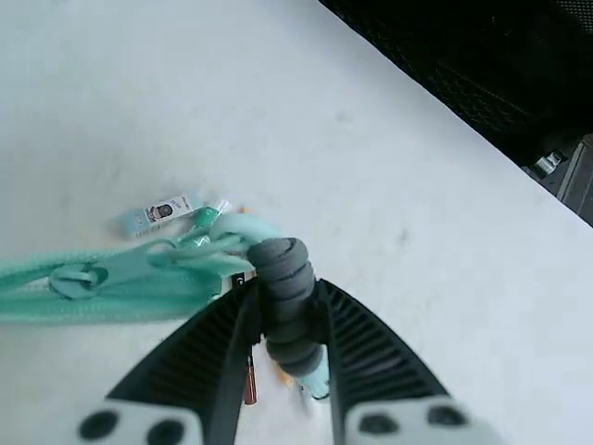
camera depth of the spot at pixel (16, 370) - 27 cm
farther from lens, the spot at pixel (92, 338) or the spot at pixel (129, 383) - the spot at pixel (92, 338)
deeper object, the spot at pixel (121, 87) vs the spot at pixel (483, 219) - the spot at pixel (483, 219)
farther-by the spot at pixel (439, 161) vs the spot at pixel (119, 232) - 11 cm
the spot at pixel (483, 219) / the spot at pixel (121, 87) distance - 35 cm
